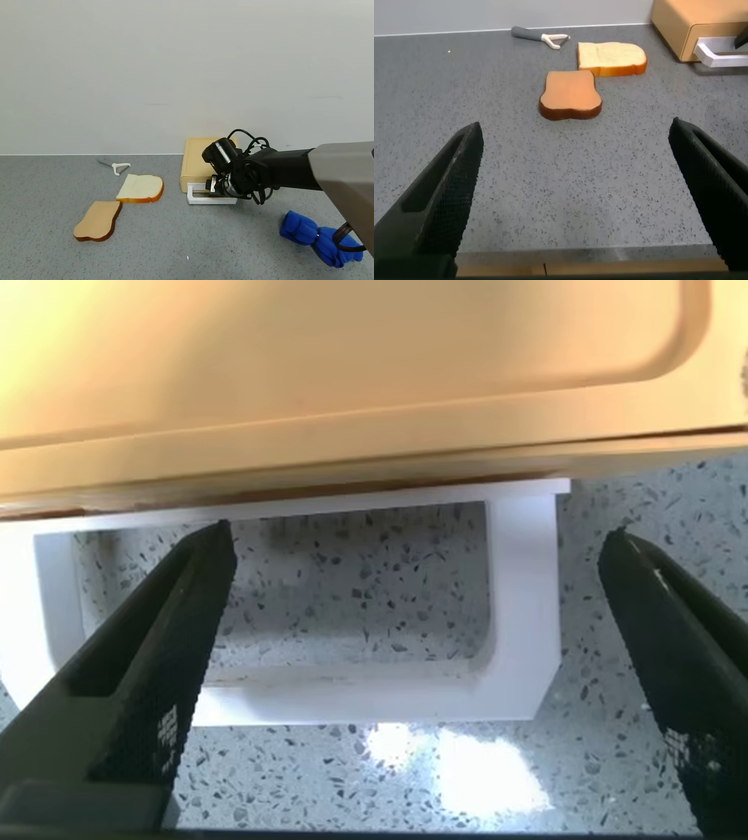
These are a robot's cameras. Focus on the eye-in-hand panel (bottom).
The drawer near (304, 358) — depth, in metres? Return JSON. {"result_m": 0.084}
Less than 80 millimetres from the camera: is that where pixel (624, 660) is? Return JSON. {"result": false}
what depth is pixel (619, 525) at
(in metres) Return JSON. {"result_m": 0.150}
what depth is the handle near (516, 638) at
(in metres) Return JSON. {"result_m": 0.114}
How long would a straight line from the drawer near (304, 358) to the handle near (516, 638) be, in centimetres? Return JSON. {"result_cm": 7.4}
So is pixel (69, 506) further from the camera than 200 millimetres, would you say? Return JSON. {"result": false}
